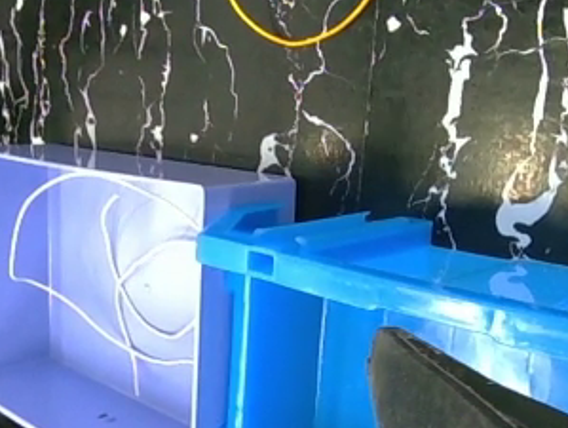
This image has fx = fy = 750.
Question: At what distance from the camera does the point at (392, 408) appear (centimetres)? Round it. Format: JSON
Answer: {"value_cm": 14}

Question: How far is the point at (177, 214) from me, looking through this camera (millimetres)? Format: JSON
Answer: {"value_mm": 435}

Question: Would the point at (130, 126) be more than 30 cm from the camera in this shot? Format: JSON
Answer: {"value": true}

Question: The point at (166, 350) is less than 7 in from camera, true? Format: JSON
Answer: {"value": false}

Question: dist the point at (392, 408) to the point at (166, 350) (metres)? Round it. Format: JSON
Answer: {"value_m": 0.33}

